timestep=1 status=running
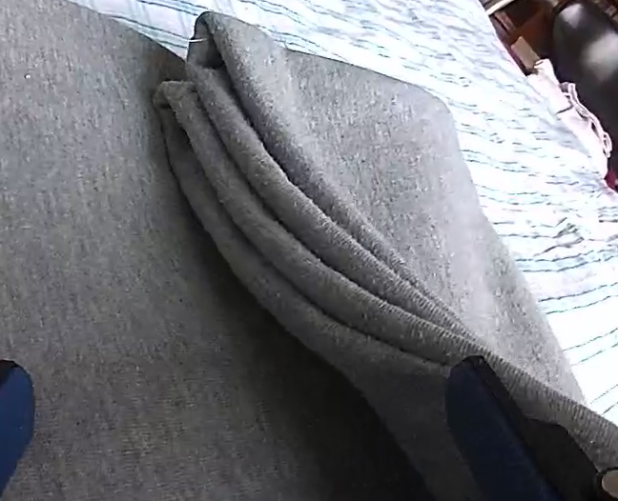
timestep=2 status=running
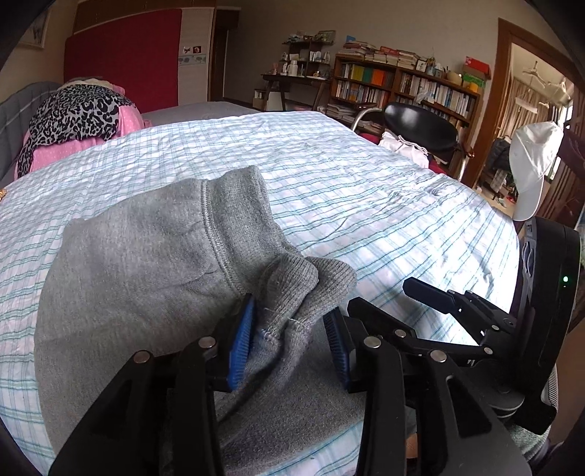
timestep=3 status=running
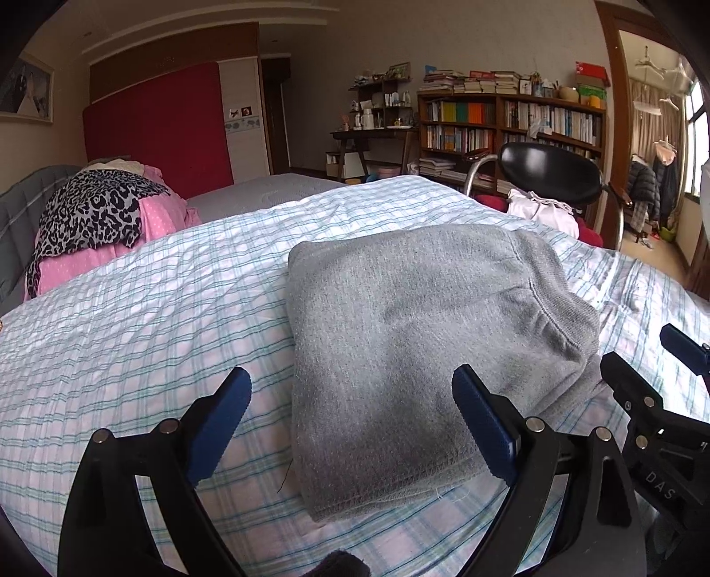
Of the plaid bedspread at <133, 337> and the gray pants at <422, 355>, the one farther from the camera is the plaid bedspread.
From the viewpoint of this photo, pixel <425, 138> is 85.1 inches away.
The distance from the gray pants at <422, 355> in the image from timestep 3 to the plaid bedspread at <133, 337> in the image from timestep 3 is 13.4 inches.
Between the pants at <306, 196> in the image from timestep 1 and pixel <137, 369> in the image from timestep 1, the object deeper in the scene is the pants at <306, 196> in the image from timestep 1.
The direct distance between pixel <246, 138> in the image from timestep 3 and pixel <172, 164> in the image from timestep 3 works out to 42.7 inches.
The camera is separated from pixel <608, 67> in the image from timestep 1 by 44.9 inches.
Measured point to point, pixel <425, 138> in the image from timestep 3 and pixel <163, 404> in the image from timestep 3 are 103.6 inches apart.
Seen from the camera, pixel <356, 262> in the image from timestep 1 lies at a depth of 5.9 inches.
